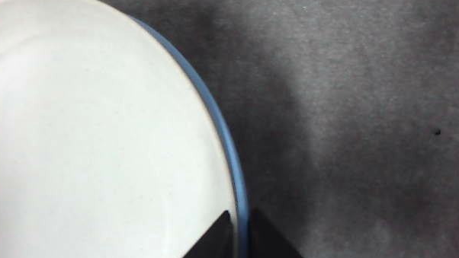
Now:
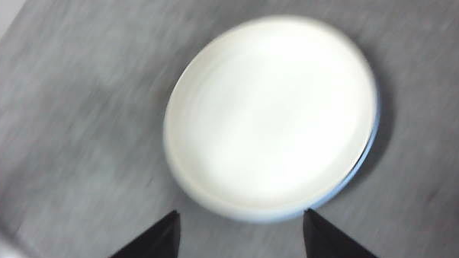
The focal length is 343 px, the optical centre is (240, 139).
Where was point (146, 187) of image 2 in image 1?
out of view
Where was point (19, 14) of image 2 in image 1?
out of view
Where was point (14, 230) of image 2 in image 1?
out of view
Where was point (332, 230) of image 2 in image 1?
on the gripper
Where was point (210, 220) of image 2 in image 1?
out of view
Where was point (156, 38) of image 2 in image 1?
out of view
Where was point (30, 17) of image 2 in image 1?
out of view
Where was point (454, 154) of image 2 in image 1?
[432, 246]
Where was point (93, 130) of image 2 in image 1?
out of view
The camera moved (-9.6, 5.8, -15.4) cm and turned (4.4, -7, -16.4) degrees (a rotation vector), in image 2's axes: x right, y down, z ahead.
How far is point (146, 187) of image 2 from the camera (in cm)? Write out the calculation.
In image 1: out of view, so can't triangulate
Estimated depth ≈ 38.7 cm
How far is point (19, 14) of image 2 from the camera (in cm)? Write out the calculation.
In image 1: out of view, so can't triangulate
Estimated depth ≈ 64.1 cm
